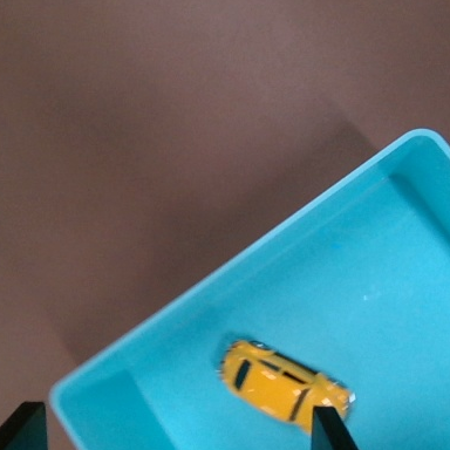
Question: How far sideways must you move the gripper to be aligned with the turquoise bin seen at x=401, y=286, in inches? Use a full sentence.
Answer: Centering the tool tip on the turquoise bin seen at x=401, y=286 calls for a sideways translation of 5.8 in to the right.

Question: From the wrist camera view, is the yellow beetle car seen at x=275, y=383 on the gripper's left side? (Y/N)
Answer: N.

Question: what is distance of the turquoise bin seen at x=401, y=286 to the camera
Use inches. Use a full sentence.
Answer: Relative to the camera, the turquoise bin seen at x=401, y=286 sits at a depth of 12.8 in.

